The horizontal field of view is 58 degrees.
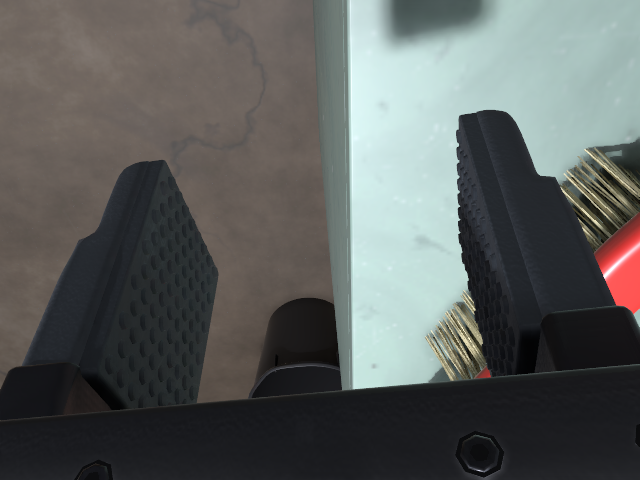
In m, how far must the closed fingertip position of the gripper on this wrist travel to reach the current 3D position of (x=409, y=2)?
0.16

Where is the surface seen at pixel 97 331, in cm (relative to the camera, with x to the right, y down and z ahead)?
(-3.5, 1.4, 9.1)

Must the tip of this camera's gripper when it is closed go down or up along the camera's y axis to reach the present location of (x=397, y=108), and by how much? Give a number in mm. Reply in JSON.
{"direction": "up", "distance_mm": 55}

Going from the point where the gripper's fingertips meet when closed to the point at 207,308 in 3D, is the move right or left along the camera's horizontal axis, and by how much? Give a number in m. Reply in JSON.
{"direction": "left", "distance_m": 0.027}

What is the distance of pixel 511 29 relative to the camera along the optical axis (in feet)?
0.85

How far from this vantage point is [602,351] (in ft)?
0.23

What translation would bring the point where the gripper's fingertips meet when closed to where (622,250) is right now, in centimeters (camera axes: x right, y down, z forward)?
(13.5, 1.3, 12.8)

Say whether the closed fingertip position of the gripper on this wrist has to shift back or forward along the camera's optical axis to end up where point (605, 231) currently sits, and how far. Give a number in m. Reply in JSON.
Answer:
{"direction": "forward", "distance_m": 0.145}

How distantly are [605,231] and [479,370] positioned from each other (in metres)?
0.11

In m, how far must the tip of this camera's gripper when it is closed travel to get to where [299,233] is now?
1.20

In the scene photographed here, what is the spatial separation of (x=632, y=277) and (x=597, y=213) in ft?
0.16

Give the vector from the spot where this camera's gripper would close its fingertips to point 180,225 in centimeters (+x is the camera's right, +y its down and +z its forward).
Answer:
(-3.1, 0.5, -0.5)

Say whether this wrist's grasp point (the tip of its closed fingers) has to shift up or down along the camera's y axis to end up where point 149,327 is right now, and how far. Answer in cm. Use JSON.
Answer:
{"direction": "down", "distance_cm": 2.4}

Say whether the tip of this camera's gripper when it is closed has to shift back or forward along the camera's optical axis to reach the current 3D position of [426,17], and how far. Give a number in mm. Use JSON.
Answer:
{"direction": "forward", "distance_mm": 124}

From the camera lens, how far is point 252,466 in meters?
0.06

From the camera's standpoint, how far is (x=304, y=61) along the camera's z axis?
1110mm

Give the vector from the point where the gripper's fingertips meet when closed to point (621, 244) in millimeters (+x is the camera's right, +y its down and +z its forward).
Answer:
(135, 10, 129)

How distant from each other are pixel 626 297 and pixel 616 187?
61 mm

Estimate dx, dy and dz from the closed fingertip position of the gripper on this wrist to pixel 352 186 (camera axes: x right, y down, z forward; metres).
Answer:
(0.016, -0.020, 0.170)

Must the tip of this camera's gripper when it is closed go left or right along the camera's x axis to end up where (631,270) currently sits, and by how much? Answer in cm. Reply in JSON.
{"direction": "right", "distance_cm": 14.1}
